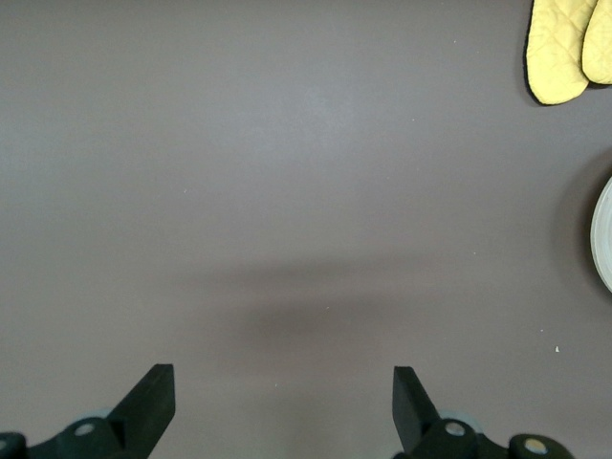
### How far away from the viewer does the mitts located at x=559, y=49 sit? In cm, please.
55.0 cm

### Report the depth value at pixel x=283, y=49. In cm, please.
55.3 cm

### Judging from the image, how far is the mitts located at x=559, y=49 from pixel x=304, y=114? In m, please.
0.394 m

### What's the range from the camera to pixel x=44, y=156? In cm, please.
57.6 cm

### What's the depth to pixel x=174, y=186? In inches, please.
22.9 in

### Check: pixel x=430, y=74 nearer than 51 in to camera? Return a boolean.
True

